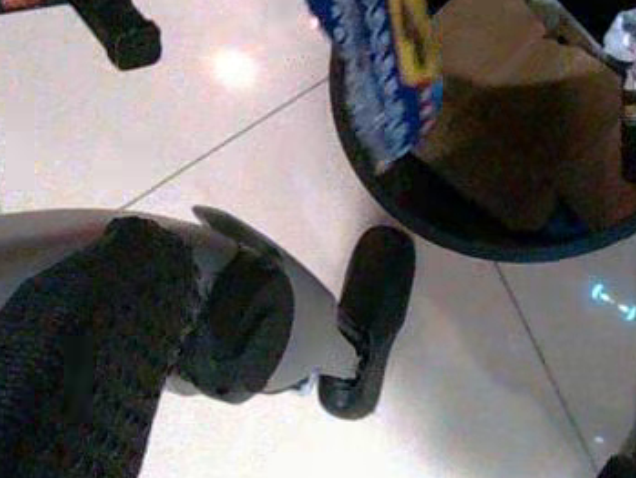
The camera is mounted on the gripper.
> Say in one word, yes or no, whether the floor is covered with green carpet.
No
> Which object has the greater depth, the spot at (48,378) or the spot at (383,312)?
The farther one is the spot at (383,312).
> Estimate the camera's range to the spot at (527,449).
Approximately 63.7 centimeters.
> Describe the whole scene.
A black and grey gripper reaches over a shiny, pale tiled floor. At the upper right is a dark round container holding brown, cardboard-like material, with a blue and yellow wrapper at its edge. Lights reflect off the tiles.
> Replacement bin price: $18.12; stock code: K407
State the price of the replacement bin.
The replacement bin costs $18.12.
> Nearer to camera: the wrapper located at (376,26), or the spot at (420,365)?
Should be the wrapper located at (376,26).
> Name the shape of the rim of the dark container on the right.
Round and curved
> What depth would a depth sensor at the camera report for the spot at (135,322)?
8.8 centimeters.
